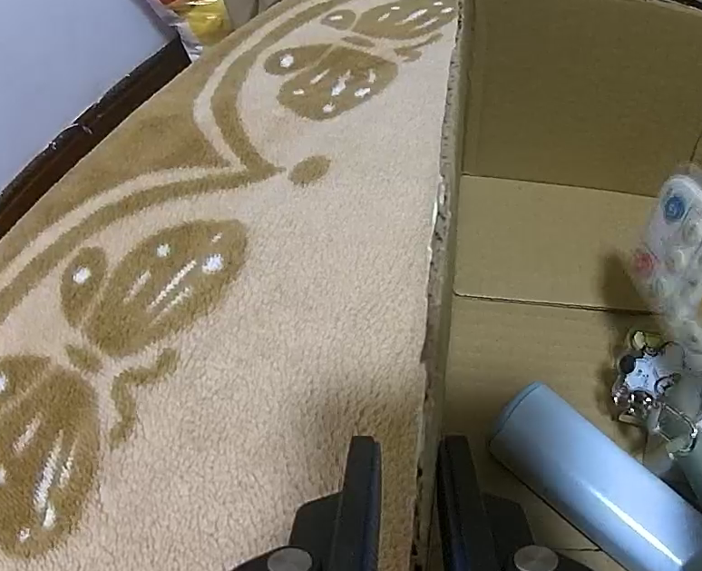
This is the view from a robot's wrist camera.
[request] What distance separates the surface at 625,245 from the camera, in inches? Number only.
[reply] 9.0
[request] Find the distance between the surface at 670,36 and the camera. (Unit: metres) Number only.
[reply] 0.173
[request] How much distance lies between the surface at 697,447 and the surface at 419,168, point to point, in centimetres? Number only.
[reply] 20.0
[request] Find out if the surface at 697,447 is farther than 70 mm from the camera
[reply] Yep.
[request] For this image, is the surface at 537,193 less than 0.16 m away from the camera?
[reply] Nope.
